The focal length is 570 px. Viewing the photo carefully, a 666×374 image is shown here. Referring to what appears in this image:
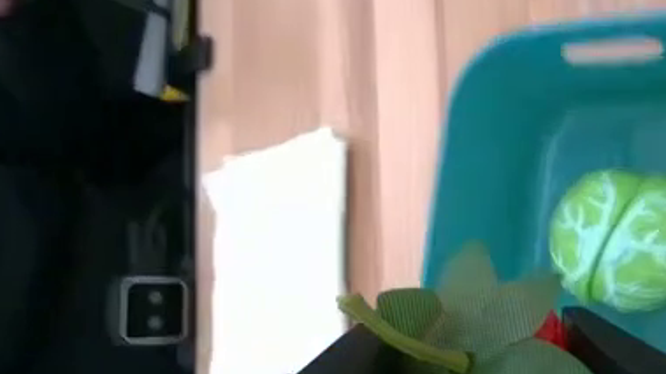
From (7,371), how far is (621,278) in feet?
1.677

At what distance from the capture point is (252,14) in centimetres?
41.8

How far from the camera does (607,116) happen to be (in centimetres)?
21.1

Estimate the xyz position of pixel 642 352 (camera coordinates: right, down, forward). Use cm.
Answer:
(4.5, 2.4, 7.5)

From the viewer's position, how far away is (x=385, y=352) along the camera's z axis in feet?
0.278

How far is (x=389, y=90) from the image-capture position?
0.308 meters

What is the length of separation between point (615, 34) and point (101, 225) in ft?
1.745

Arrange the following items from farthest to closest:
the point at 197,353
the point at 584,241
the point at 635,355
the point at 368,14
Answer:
the point at 197,353 → the point at 368,14 → the point at 584,241 → the point at 635,355

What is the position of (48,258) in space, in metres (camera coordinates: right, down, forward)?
(-0.249, 0.066, 0.552)

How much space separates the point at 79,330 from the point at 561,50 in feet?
1.604

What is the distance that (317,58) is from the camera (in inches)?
14.03

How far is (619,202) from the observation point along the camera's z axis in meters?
0.166

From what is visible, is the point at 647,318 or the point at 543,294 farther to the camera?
the point at 647,318

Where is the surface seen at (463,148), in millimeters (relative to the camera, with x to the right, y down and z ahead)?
(49, -14, 208)

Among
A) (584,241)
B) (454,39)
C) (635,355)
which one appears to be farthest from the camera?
(454,39)

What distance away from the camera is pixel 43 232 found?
0.560m

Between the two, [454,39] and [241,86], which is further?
[241,86]

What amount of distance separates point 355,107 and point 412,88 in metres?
0.041

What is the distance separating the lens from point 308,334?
315 millimetres

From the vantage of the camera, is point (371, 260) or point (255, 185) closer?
point (371, 260)

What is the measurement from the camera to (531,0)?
24.9 centimetres

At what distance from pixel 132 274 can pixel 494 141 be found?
0.981 feet

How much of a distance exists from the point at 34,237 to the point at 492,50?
0.490 meters
